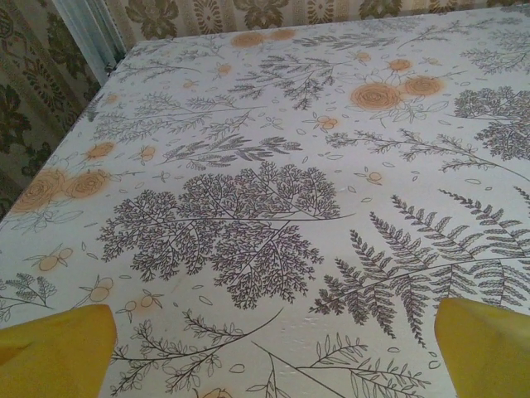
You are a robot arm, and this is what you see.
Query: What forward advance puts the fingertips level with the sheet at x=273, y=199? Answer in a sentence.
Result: Counting only the direction the gripper points, the sheet at x=273, y=199 is ahead of the jaw tips by 12.2 cm.
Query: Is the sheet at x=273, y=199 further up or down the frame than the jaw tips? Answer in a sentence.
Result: In the frame, the sheet at x=273, y=199 appears further up.
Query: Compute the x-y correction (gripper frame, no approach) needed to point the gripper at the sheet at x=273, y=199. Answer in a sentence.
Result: The sideways and vertical offset from the gripper's axis to the sheet at x=273, y=199 is 0.2 cm right and 2.1 cm down.
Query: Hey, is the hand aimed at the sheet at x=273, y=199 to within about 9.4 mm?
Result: No.
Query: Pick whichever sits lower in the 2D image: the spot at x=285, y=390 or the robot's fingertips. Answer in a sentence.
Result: In the 2D image, the spot at x=285, y=390 appears lower than the robot's fingertips.
